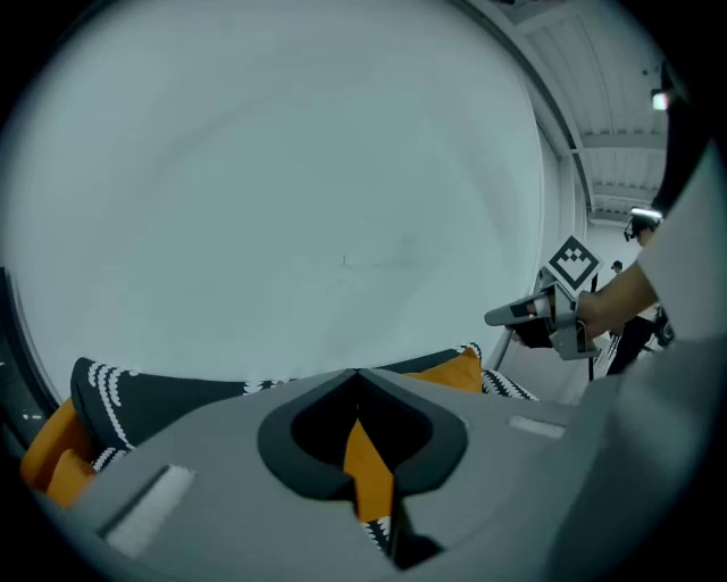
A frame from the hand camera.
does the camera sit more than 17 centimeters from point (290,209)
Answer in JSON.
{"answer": true}
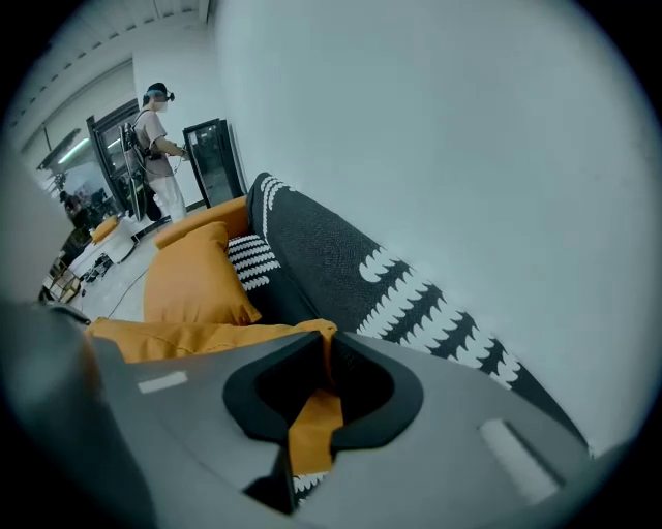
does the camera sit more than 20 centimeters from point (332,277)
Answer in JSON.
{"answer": true}
